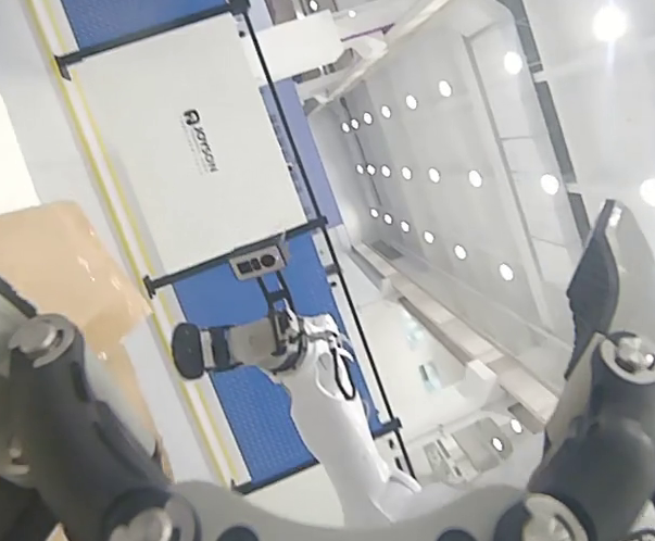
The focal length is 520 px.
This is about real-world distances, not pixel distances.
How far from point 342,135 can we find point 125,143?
5.091 meters

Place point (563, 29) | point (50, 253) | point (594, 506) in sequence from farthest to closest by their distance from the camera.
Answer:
point (563, 29), point (50, 253), point (594, 506)

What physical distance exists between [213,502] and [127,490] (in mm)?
15

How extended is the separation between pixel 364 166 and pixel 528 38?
10.005 feet

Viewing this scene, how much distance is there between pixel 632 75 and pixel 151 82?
4597 mm

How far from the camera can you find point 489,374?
23.056 feet

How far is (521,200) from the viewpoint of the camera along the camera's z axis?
639.7 cm

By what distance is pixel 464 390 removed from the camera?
7011 millimetres

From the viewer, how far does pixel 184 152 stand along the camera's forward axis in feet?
9.987

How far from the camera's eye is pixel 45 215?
378 millimetres

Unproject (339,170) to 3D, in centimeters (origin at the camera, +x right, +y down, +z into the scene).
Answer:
(17.9, -152.6, 784.4)

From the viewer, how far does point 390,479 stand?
803mm

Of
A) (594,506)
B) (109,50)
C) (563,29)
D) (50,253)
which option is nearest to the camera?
(594,506)

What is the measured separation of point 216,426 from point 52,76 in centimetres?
228.4

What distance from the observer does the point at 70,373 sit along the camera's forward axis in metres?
0.081

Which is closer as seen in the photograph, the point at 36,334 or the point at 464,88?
the point at 36,334

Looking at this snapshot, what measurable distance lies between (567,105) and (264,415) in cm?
467.8

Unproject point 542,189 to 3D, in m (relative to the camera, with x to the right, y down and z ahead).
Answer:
(2.679, -0.990, 6.289)

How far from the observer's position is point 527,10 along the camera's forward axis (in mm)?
5395

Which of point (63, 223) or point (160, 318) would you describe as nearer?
point (63, 223)

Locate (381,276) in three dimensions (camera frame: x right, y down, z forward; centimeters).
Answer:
(79.7, 7.9, 772.7)

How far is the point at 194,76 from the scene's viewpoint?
9.699 feet
